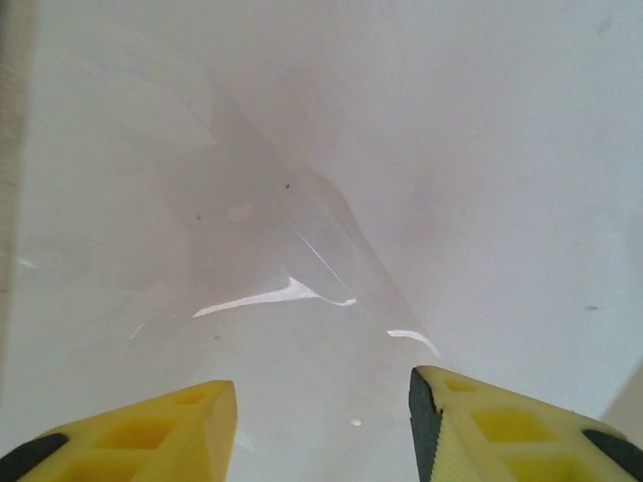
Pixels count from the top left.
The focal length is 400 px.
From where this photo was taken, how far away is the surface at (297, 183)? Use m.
0.113 m

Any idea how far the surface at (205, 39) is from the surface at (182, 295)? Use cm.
7.2 cm

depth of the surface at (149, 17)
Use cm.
9.6 cm

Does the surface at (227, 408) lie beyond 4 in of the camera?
No

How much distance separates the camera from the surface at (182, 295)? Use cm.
12.0 cm

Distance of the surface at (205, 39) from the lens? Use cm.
9.9 cm

